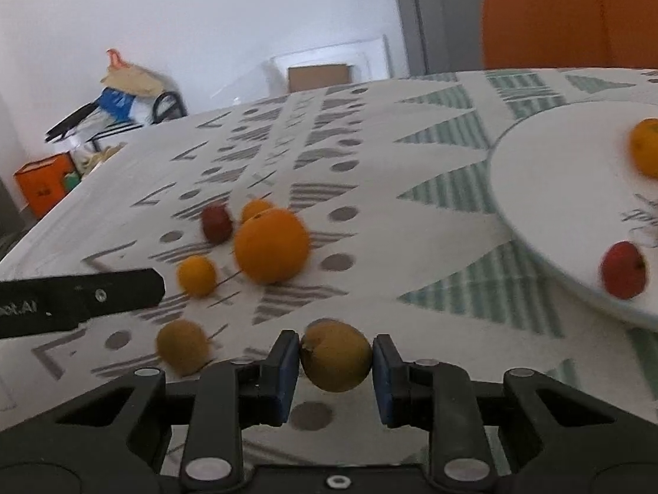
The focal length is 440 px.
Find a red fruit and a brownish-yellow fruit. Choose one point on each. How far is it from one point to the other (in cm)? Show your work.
Red fruit: pixel (622, 269), depth ≈ 16.1 cm
Brownish-yellow fruit: pixel (335, 355), depth ≈ 12.3 cm
Gap across the image ≈ 12.4 cm
Depth gap = 16.1 − 12.3 = 3.8 cm
Total distance = √(gap across the image² + depth gap²) = √(12.4² + 3.8²) = 13.0 cm
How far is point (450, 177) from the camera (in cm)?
27.7
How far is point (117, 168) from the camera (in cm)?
45.8
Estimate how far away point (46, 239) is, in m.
0.353
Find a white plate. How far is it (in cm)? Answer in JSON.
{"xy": [521, 225], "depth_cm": 18.5}
